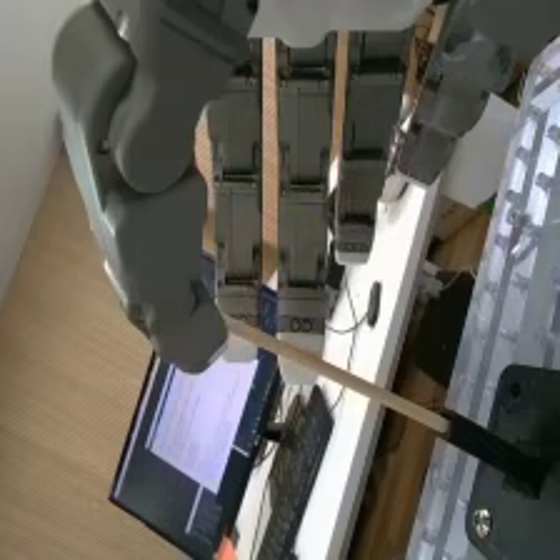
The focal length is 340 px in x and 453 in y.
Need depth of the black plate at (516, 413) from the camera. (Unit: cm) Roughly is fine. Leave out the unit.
16

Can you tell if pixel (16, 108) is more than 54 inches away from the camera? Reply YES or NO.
YES

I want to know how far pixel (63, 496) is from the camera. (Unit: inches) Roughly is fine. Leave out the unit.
92

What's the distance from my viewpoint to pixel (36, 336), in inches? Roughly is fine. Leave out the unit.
95

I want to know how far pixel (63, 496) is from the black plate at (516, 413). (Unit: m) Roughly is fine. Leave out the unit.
2.93

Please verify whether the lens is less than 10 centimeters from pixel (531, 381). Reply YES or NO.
NO

